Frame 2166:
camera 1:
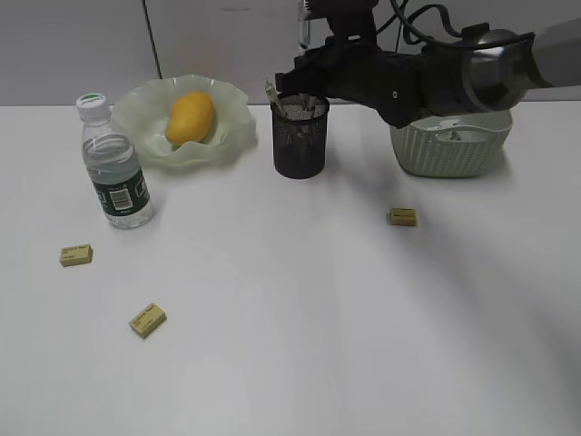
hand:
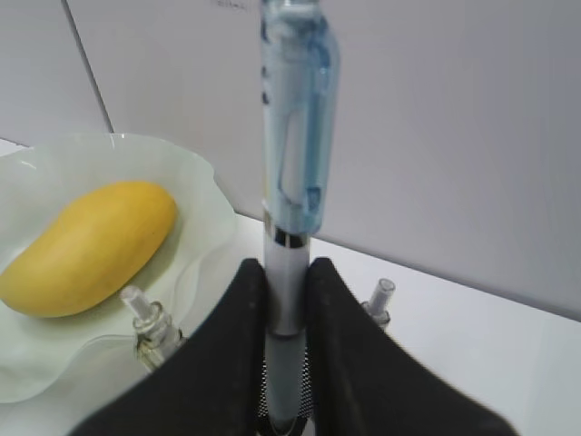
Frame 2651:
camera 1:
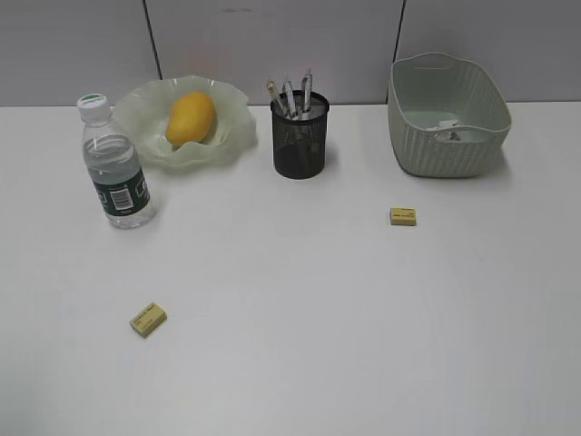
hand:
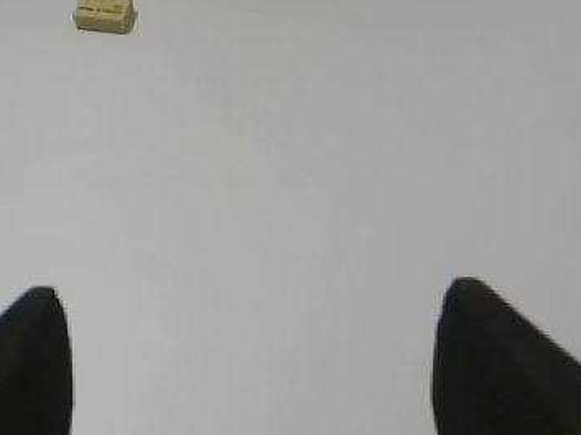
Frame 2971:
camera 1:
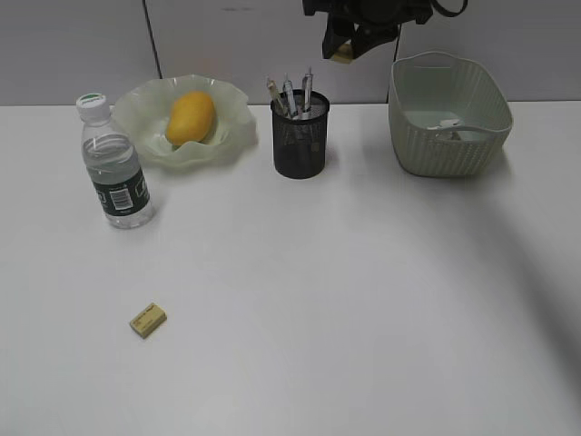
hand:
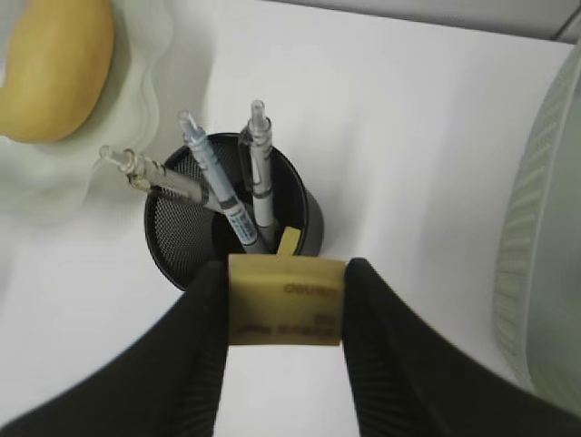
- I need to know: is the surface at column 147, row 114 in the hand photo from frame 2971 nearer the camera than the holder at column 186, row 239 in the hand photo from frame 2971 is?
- no
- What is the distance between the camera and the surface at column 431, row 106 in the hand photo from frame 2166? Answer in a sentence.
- Along the camera's viewing axis, the surface at column 431, row 106 in the hand photo from frame 2166 is 22 cm out.
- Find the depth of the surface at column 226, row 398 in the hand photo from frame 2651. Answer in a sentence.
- The depth at the surface at column 226, row 398 in the hand photo from frame 2651 is 34 cm.
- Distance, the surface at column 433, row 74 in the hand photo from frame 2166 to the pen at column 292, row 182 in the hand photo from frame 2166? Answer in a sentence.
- Taking depth into account, the surface at column 433, row 74 in the hand photo from frame 2166 and the pen at column 292, row 182 in the hand photo from frame 2166 are 16 cm apart.
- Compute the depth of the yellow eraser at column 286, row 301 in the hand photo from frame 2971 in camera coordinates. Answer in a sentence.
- The yellow eraser at column 286, row 301 in the hand photo from frame 2971 appears at a camera distance of 11 cm.
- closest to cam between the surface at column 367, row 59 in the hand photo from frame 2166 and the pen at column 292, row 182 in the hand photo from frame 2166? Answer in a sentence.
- Comparing the surface at column 367, row 59 in the hand photo from frame 2166 with the pen at column 292, row 182 in the hand photo from frame 2166, the nearer to the camera is the pen at column 292, row 182 in the hand photo from frame 2166.
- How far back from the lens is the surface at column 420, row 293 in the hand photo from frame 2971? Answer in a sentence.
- From the lens, the surface at column 420, row 293 in the hand photo from frame 2971 is about 28 cm away.
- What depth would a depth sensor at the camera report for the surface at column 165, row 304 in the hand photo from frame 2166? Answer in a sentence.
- The surface at column 165, row 304 in the hand photo from frame 2166 appears at a camera distance of 28 cm.
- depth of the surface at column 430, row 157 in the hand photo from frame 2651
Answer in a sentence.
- The surface at column 430, row 157 in the hand photo from frame 2651 sits 42 cm from the camera.
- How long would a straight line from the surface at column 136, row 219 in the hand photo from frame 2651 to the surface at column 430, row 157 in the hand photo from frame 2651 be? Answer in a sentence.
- The distance from the surface at column 136, row 219 in the hand photo from frame 2651 to the surface at column 430, row 157 in the hand photo from frame 2651 is 15 cm.
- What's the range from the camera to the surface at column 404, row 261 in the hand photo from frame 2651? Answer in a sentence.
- The distance from the camera to the surface at column 404, row 261 in the hand photo from frame 2651 is 38 cm.
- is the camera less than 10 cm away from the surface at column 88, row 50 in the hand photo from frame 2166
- no
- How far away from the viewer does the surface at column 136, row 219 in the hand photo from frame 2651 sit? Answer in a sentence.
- The camera is separated from the surface at column 136, row 219 in the hand photo from frame 2651 by 40 cm.
